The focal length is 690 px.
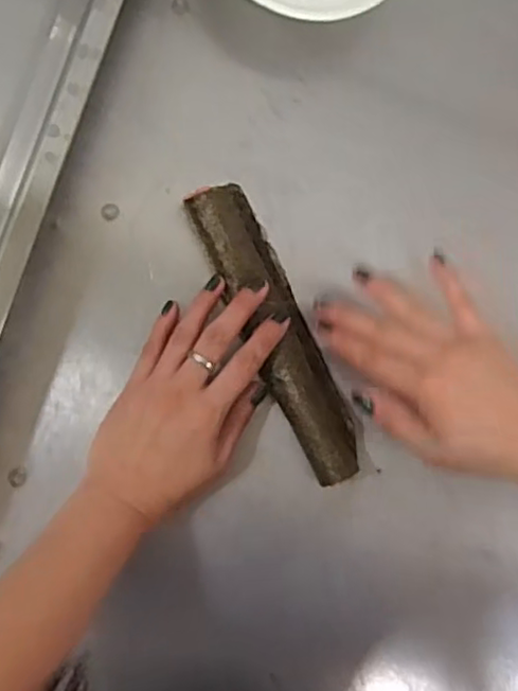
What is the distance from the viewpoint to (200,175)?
0.460 metres

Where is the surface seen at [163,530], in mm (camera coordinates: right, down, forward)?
(-60, 116, 438)

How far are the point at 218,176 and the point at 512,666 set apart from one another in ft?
1.292

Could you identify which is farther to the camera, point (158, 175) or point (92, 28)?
point (158, 175)

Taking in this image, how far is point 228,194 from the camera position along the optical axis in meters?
0.436

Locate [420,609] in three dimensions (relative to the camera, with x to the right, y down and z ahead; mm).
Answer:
(110, 180, 472)

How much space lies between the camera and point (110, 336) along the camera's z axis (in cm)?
44.7

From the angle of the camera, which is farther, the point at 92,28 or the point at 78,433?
the point at 78,433

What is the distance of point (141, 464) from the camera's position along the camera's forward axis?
40.8 cm

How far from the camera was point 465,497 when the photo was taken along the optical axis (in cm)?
47.2

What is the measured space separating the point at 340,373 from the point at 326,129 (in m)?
0.169

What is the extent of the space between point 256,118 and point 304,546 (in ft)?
0.967

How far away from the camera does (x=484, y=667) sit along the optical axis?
18.70 inches

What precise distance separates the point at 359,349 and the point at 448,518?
0.473 feet

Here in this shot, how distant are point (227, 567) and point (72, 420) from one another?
0.140 metres

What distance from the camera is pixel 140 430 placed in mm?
411

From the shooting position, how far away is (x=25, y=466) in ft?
1.430

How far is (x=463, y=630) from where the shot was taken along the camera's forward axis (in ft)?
1.549

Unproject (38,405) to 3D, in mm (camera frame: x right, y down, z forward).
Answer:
(-140, 37, 439)

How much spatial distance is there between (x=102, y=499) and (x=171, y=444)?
0.161ft
